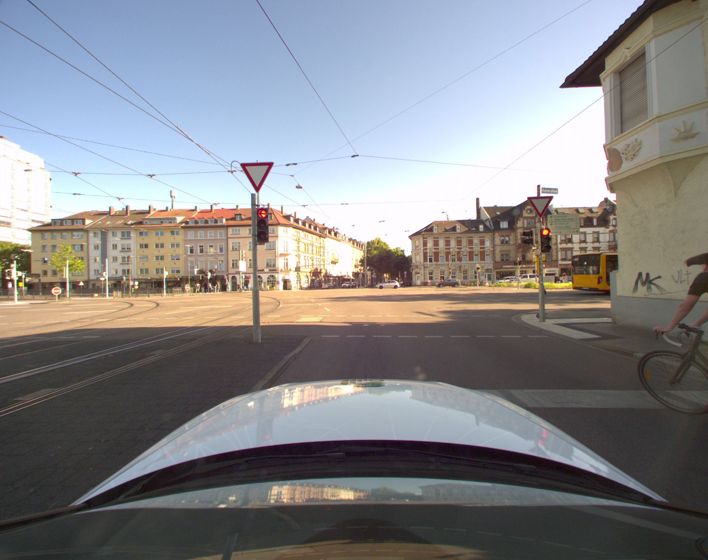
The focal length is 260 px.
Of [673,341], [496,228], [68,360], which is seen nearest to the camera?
[673,341]

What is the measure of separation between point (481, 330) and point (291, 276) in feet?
180

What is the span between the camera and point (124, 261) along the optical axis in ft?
192

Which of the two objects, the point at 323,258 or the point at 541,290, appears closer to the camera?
the point at 541,290

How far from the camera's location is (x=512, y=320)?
9.53m

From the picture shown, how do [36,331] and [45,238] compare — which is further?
[45,238]

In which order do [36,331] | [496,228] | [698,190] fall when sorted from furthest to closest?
[496,228] → [36,331] → [698,190]

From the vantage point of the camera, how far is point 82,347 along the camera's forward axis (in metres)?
5.89

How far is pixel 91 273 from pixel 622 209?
84.0 meters

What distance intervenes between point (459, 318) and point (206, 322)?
9.42m

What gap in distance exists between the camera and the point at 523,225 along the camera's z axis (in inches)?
2225

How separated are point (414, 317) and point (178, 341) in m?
7.68

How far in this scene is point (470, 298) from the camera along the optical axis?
18.5 meters

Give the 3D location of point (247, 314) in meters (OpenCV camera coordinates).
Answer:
(-4.91, 1.57, 11.70)

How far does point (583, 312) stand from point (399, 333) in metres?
8.27

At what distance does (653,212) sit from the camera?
6.59 meters

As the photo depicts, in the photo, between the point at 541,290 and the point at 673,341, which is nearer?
the point at 673,341

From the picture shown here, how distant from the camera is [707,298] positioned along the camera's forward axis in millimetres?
2583

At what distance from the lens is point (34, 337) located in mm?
7417

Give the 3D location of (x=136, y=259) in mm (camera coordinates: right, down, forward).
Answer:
(-49106, -4077, 58475)

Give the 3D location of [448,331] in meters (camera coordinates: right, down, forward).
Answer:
(2.57, 1.51, 7.61)

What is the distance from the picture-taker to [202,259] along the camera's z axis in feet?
191

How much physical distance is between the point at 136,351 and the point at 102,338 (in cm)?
279
